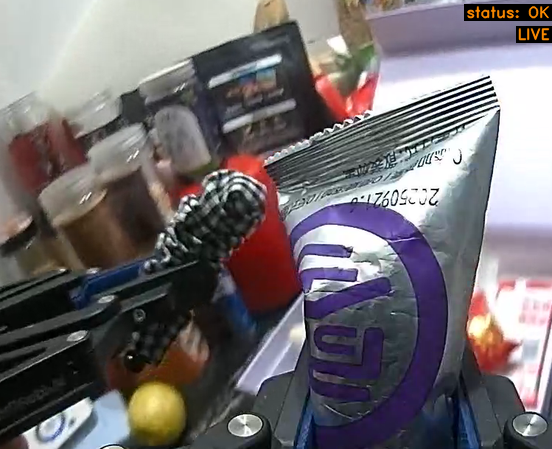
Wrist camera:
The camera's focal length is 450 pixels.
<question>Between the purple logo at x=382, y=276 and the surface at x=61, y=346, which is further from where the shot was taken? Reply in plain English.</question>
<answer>The surface at x=61, y=346 is the more distant one.</answer>
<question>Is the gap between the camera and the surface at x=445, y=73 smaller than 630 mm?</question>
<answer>yes</answer>
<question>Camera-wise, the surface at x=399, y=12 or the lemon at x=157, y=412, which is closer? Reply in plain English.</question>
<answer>the lemon at x=157, y=412</answer>
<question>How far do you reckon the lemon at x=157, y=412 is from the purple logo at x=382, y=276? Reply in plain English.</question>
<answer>Somewhere around 345 mm.</answer>
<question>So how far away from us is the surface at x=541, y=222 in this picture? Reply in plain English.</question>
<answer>The camera is 354 mm from the surface at x=541, y=222.</answer>
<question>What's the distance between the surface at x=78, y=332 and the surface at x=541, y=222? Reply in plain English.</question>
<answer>About 373 mm apart.</answer>
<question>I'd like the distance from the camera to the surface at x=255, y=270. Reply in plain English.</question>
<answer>Somewhere near 472 mm.</answer>
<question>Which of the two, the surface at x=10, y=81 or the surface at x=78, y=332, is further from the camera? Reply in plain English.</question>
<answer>I think the surface at x=10, y=81.</answer>
